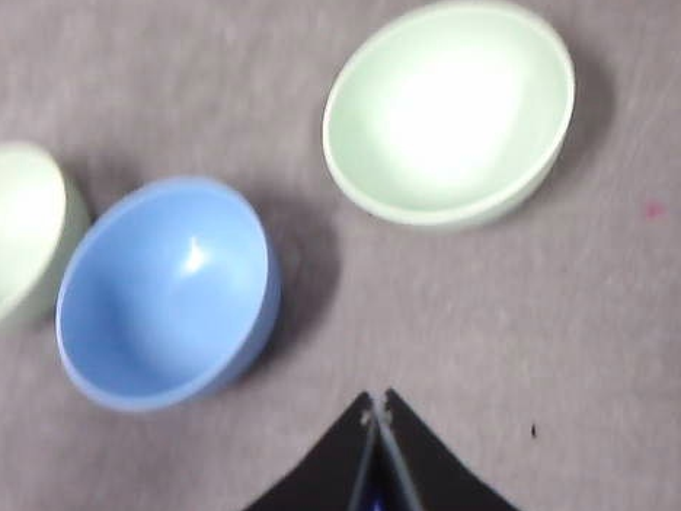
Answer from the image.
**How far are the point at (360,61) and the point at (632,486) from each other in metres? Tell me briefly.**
Going straight from the point at (360,61) to the point at (632,486) covers 0.268 m.

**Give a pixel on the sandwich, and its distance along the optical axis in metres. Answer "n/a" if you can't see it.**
n/a

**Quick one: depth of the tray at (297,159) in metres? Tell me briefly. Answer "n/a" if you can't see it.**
n/a

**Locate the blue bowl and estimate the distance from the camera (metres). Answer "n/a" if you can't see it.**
(168,291), 0.438 m

